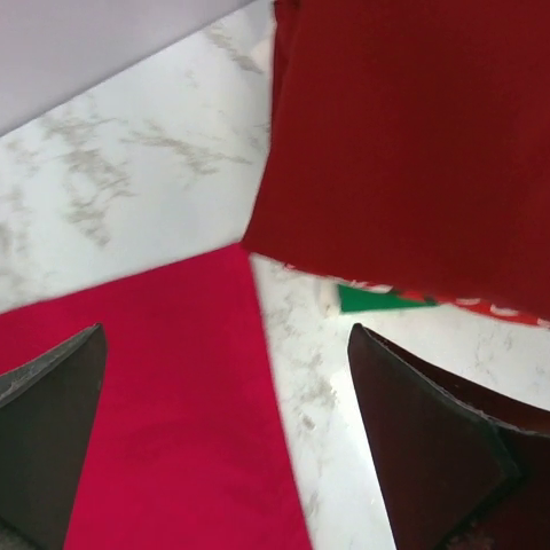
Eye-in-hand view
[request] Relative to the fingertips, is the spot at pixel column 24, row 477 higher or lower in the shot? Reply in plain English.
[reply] In the shot, the spot at pixel column 24, row 477 appears lower than the fingertips.
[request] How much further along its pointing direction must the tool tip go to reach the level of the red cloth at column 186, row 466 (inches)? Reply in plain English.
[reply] The approach depth from the fingertips to the red cloth at column 186, row 466 is about 1.4 inches.
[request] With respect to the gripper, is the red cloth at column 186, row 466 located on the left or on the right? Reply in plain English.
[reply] Measured against the claw, the red cloth at column 186, row 466 lies left.
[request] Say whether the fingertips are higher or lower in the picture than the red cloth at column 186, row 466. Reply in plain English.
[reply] In the picture, the fingertips appear higher than the red cloth at column 186, row 466.
